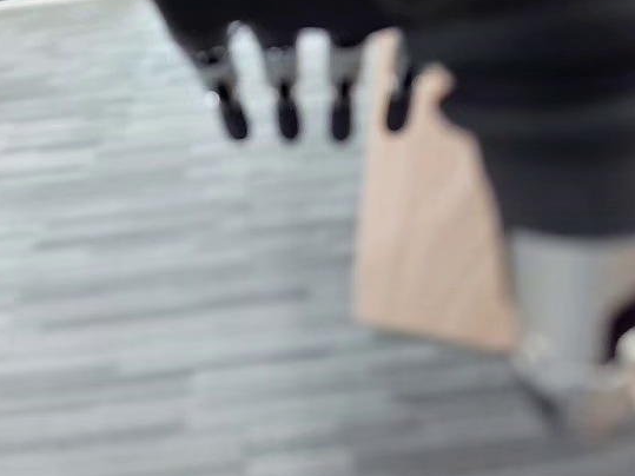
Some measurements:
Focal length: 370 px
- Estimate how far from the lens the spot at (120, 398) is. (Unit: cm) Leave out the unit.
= 49
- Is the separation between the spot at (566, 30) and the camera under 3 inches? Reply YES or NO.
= YES
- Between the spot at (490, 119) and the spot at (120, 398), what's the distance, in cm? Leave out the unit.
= 57
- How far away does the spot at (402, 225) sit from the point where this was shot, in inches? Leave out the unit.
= 16
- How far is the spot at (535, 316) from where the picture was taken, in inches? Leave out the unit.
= 4
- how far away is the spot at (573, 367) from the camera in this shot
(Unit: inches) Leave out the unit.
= 5
